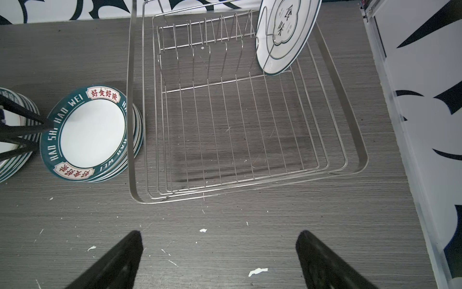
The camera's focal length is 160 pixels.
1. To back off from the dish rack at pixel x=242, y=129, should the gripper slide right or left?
left
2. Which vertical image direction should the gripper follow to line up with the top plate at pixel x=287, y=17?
up
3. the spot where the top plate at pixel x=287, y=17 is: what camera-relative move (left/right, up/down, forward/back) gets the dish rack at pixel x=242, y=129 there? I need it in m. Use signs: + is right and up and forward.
0.070, 0.177, -0.060
